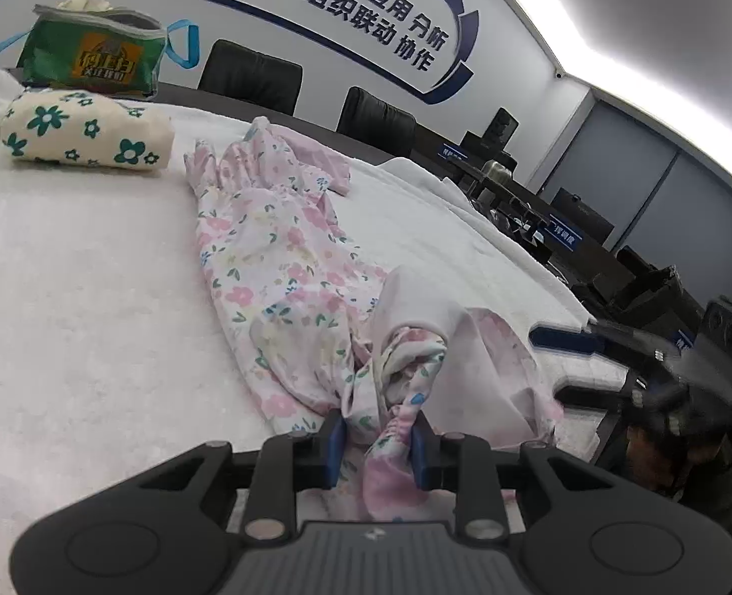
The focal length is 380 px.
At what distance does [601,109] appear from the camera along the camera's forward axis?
339.9 cm

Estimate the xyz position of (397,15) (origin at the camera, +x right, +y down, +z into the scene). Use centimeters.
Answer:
(22.2, -224.6, 234.8)

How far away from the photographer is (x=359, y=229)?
413mm

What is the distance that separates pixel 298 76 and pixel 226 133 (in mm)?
1344

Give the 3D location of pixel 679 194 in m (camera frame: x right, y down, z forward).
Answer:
(3.345, -1.228, 2.882)

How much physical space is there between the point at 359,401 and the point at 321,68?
291.8 centimetres

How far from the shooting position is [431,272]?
411 millimetres

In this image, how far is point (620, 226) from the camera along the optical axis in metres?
3.37

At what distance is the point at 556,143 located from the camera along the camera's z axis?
3.68m

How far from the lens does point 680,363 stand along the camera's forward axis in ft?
0.65

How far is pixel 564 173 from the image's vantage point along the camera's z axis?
12.362 feet

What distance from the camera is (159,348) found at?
0.15 m

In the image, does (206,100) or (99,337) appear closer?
(99,337)

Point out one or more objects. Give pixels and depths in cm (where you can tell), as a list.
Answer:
- green bag (100, 54)
- white towel-covered table (75, 330): 12.9 cm
- pink floral garment (276, 270): 21.3 cm

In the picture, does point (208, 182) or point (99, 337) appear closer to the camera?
point (99, 337)

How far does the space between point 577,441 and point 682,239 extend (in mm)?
4188

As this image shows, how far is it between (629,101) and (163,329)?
470.2cm

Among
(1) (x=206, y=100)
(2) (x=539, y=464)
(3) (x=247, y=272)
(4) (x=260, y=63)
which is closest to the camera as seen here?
(2) (x=539, y=464)
